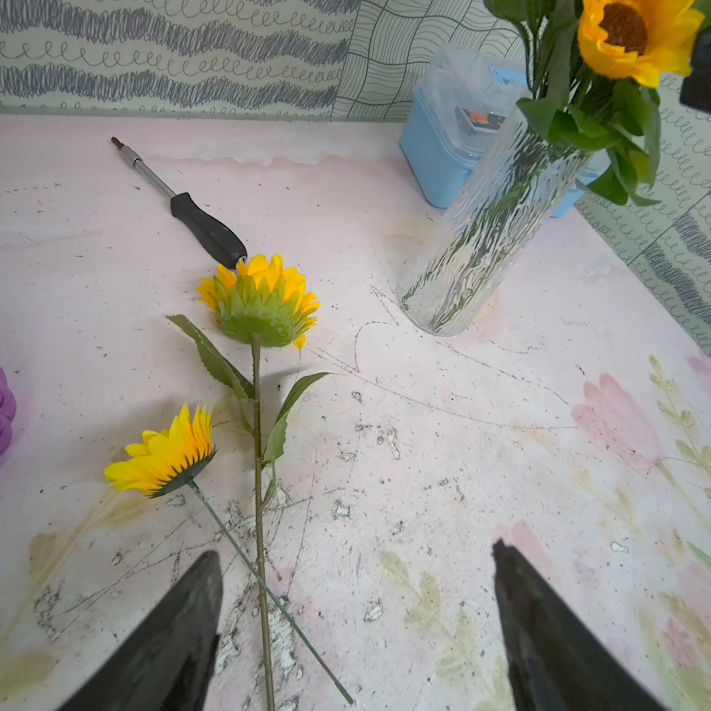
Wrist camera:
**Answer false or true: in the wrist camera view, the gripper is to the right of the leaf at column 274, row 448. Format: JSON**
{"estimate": "true"}

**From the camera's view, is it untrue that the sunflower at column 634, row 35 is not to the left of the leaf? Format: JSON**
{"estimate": "no"}

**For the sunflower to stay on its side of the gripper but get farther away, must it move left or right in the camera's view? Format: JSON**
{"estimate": "right"}

